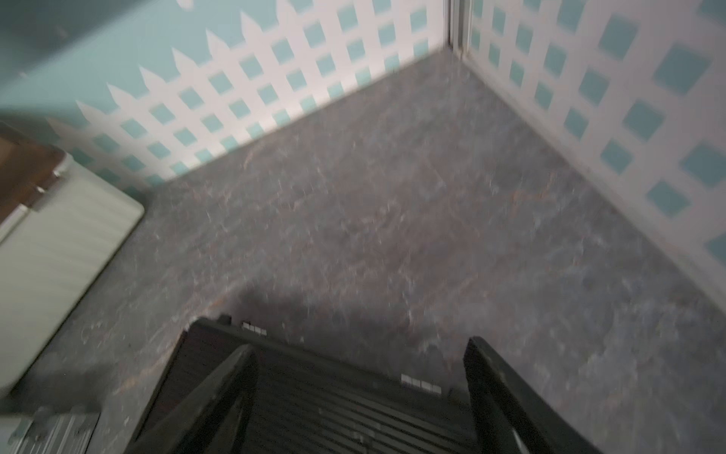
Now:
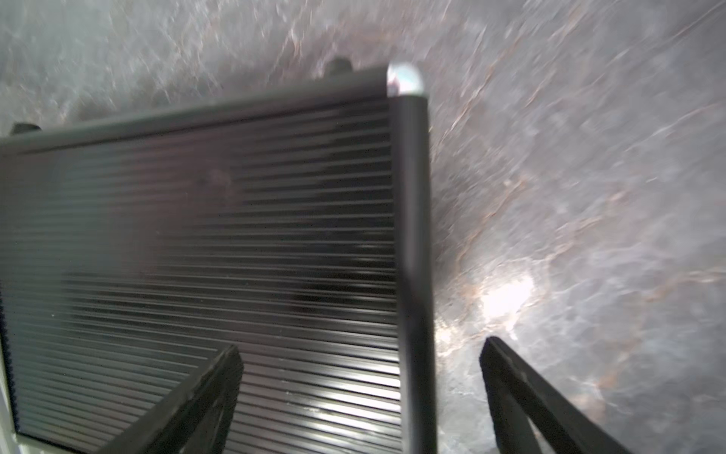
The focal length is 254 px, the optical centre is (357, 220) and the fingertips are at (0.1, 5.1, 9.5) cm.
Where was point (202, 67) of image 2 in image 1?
[340, 305]
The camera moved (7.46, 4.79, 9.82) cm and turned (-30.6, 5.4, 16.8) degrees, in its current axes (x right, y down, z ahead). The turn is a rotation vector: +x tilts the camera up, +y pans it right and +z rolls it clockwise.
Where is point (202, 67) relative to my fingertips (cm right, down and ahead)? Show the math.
Same point in image 1: (340, 305)
Lens distortion: small
Without the rotation = (340, 305) rotated by (30.6, -5.4, -16.8) degrees = (321, 172)
Disparity in x = 321 - 202 = 119 px
Pixels from centre = 321 - 357 = -36 px
Depth = (focal length · move right - pixels from centre · move ahead) / disparity = (254 · 7.46 - (-36) · 9.82) / 119 = (1894.84 - (-353.52)) / 119 = 2248.36 / 119 = 18.9 cm
Right of the camera ≈ -11.6 cm
Down from the camera ≈ -10.7 cm
Offset = (right, down, depth) - fingertips = (-11.6, -10.7, 18.9) - (0.1, 5.1, 9.5) = (-11.7, -15.8, 9.4) cm
Between the fingers? no
